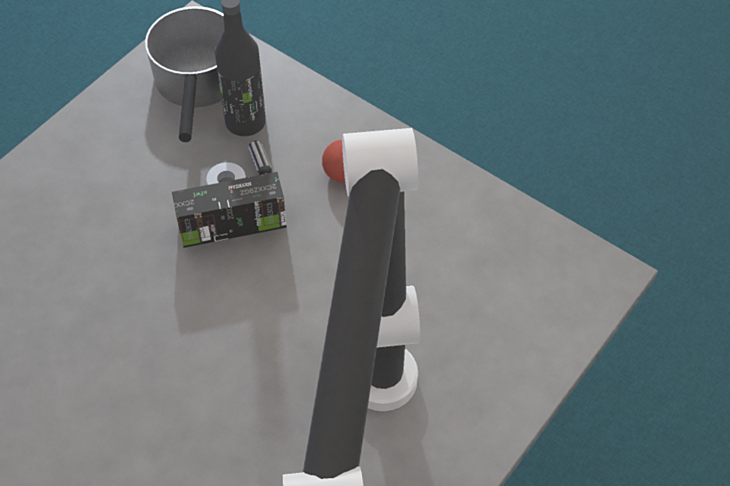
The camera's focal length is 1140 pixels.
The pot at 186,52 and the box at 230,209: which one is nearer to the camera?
the box
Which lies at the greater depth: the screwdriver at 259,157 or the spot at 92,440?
the screwdriver at 259,157
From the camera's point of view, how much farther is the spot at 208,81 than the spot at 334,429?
0.76 m
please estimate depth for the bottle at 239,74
1.97 m
